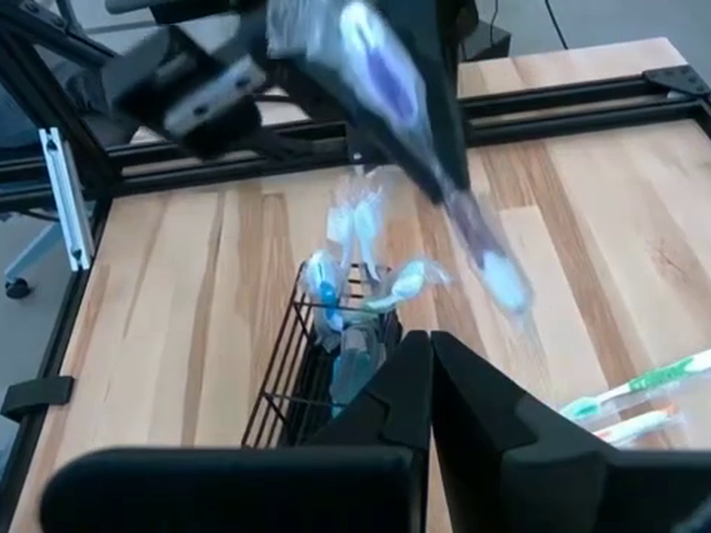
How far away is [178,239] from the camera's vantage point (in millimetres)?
554

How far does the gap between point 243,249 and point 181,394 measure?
16.6cm

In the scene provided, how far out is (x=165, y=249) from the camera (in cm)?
54.8

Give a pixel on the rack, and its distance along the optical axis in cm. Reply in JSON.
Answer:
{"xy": [298, 373], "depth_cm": 41.7}

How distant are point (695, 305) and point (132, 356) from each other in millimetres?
529

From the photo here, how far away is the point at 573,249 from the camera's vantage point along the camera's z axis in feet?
1.56

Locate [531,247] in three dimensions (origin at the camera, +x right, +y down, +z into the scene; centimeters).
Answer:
(18.0, -1.9, 48.2)

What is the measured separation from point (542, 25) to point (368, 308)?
2456 mm

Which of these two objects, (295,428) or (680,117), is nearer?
(295,428)

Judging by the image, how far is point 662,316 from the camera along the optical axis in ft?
1.38

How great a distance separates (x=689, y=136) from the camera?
0.55 m

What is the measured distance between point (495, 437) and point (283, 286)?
44.4 centimetres

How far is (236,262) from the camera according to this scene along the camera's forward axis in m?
0.52

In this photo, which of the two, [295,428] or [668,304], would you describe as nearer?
[295,428]

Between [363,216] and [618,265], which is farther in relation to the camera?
[618,265]

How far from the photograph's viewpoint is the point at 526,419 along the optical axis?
0.06m

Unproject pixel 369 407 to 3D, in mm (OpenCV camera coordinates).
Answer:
(2, 20, 69)

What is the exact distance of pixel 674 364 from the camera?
389 millimetres
